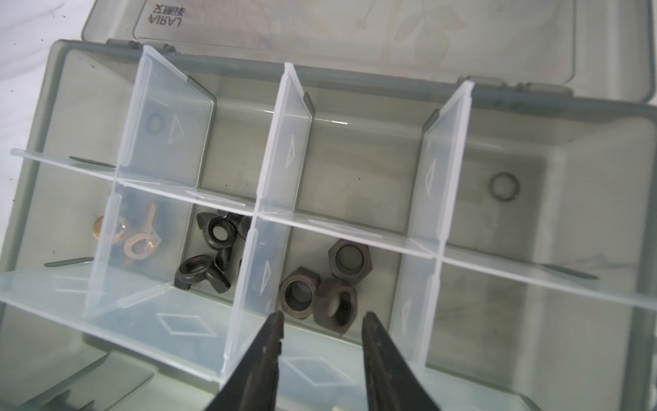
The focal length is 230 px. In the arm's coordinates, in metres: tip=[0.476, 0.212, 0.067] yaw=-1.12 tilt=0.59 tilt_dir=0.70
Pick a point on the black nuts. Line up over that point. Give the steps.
Black nuts: at (350, 261)
Where the gripper would land: (327, 301)
Gap right in the image ~ 0.012 m
Gap up in the image ~ 0.018 m
Image right, in the arm's axes = (cos(yaw), sin(yaw)) = (cos(-1.12), sin(-1.12)) = (0.436, -0.900)
Image up, in the arm's axes = (-sin(yaw), cos(yaw)) = (0.900, 0.436)
Move = gap right * image right + gap up * image up = 0.012 * (0.436, -0.900) + 0.018 * (0.900, 0.436) = (0.021, -0.003) m
Goal = tip + move = (0.476, 0.212) + (0.021, -0.003) = (0.497, 0.209) m
Distance to move = sqrt(0.021**2 + (-0.003)**2) = 0.021 m
Lined up before the move (within 0.02 m)? 0.021 >= 0.02, so no
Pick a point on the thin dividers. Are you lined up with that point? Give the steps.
Thin dividers: at (274, 149)
Where the gripper would land: (327, 301)
Gap right in the image ~ -0.017 m
Gap up in the image ~ 0.070 m
Image right, in the arm's axes = (cos(yaw), sin(yaw)) = (cos(-1.12), sin(-1.12)) = (0.436, -0.900)
Image up, in the arm's axes = (-sin(yaw), cos(yaw)) = (0.900, 0.436)
Move = gap right * image right + gap up * image up = -0.017 * (0.436, -0.900) + 0.070 * (0.900, 0.436) = (0.056, 0.046) m
Goal = tip + move = (0.476, 0.212) + (0.056, 0.046) = (0.532, 0.258) m
Distance to move = sqrt(0.056**2 + 0.046**2) = 0.072 m
Lined up (within 0.02 m)? 0.072 >= 0.02, so no
